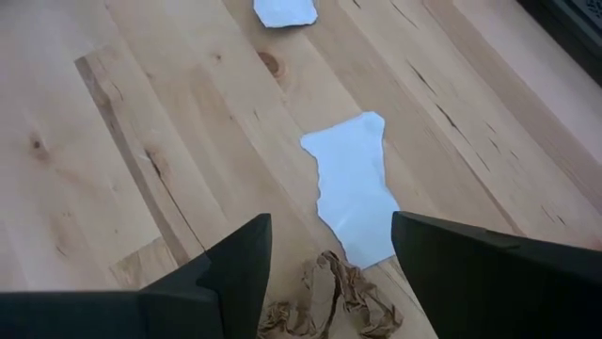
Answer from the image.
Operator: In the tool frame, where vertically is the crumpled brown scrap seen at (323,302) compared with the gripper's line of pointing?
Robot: Down by 0.098 m
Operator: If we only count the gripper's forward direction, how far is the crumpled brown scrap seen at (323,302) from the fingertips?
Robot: Roughly 0.065 m
